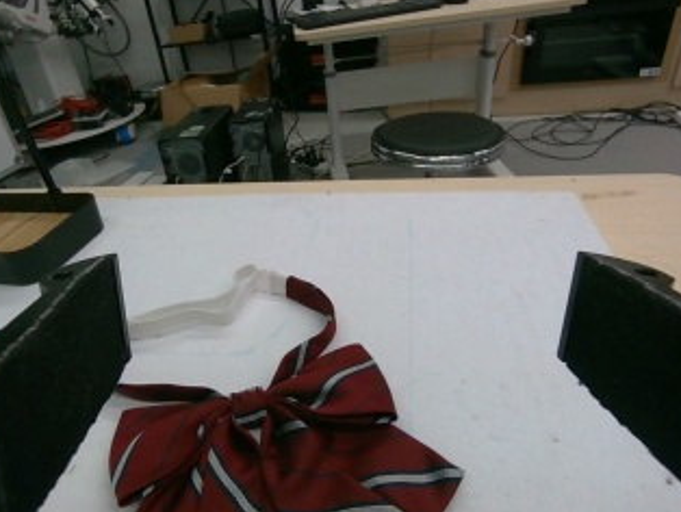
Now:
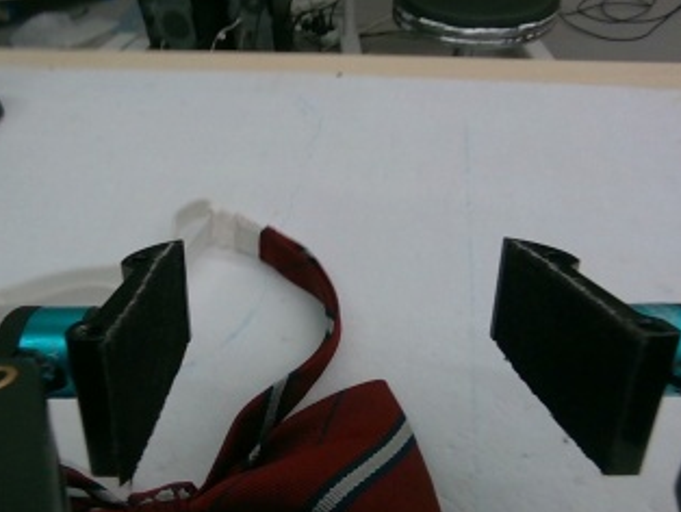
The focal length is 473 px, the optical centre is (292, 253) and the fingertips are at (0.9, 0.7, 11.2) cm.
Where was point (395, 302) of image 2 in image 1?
[368, 311]
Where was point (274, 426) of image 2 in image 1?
[304, 365]
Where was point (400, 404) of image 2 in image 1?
[369, 353]
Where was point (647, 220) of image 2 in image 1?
[513, 263]
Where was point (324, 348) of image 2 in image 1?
[327, 328]
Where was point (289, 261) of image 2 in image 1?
[304, 293]
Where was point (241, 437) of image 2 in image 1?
[286, 368]
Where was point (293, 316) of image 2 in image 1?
[308, 323]
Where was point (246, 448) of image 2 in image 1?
[289, 373]
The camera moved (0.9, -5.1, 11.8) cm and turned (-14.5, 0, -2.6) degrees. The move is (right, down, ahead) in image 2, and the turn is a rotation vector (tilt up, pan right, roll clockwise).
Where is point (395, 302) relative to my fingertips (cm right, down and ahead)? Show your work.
Same point in image 1: (368, 311)
Lens distortion: small
With the camera's turn undone = (368, 311) rotated by (14.5, 0, 2.6) degrees = (368, 194)
Disparity in y = 194 − 302 = -108 px
Pixels from centre = 194 − 253 = -59 px
Depth = (focal length × move down − pixels from centre × move ahead) / disparity = (473 × (-5.1) − (-59) × 11.8) / (-108) = (-2412.3 − (-696.2)) / (-108) = -1716.1 / (-108) = 15.9 cm
Right of the camera = (x − centre x) × depth / focal length = (395 − 292) × 15.9 / 473 = 3.5 cm
Down from the camera = (y − centre y) × depth / focal length = (302 − 253) × 15.9 / 473 = 1.6 cm
From the fingertips = (right, down, depth) − fingertips = (3.5, 1.6, 15.9) − (0.9, 0.7, 11.2) = (2.6, 0.9, 4.7) cm
Is that point where the fingertips would close? no
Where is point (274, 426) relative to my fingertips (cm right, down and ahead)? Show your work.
Same point in image 1: (304, 365)
Lens distortion: small
With the camera's turn undone = (304, 365) rotated by (14.5, 0, 2.6) degrees = (301, 244)
Disparity in y = 244 − 426 = -182 px
Pixels from centre = 244 − 253 = -9 px
Depth = (focal length × move down − pixels from centre × move ahead) / disparity = (473 × (-5.1) − (-9) × 11.8) / (-182) = (-2412.3 − (-106.2)) / (-182) = -2306.1 / (-182) = 12.7 cm
Right of the camera = (x − centre x) × depth / focal length = (274 − 292) × 12.7 / 473 = -0.5 cm
Down from the camera = (y − centre y) × depth / focal length = (426 − 253) × 12.7 / 473 = 4.6 cm
From the fingertips = (right, down, depth) − fingertips = (-0.5, 4.6, 12.7) − (0.9, 0.7, 11.2) = (-1.4, 3.9, 1.5) cm
Is that point where the fingertips would close? no
